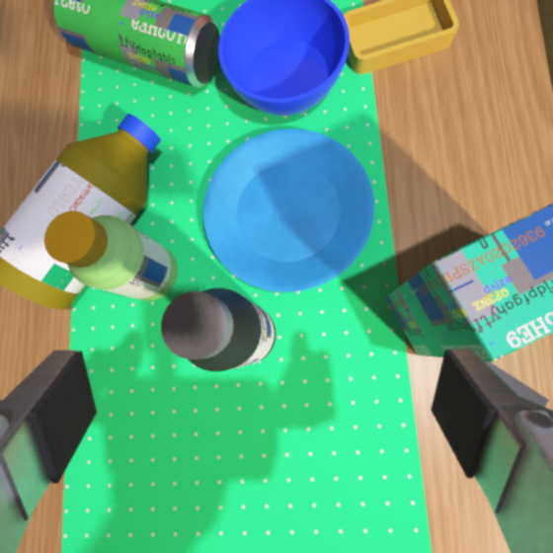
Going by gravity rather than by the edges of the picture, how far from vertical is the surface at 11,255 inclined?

about 83 deg

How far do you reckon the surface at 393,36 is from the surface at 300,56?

about 8 cm

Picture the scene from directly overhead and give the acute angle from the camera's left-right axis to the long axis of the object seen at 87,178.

about 56 deg

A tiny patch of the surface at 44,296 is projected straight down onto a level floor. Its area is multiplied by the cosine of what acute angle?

about 64 deg

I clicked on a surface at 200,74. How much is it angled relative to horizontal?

about 90 deg

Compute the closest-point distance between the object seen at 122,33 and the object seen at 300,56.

about 1 cm

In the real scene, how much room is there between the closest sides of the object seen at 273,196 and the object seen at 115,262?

about 3 cm

